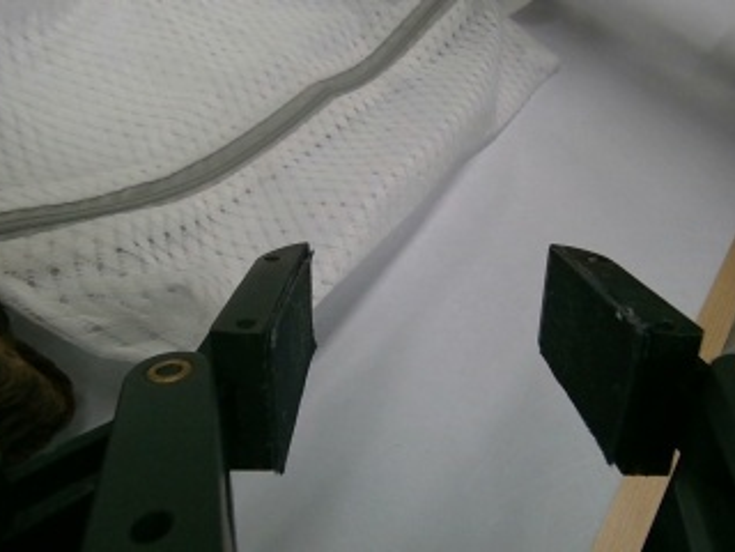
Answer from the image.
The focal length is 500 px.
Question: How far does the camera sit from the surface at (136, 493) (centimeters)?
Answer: 5.2 centimetres.

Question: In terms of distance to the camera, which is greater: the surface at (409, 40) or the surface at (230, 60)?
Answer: The surface at (409, 40).

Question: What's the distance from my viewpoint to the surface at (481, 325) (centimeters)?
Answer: 19.0 centimetres.

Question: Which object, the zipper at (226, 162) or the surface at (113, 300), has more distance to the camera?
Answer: The zipper at (226, 162).

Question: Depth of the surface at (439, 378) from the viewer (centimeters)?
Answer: 17.6 centimetres.

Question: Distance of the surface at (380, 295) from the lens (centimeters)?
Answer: 18.5 centimetres.

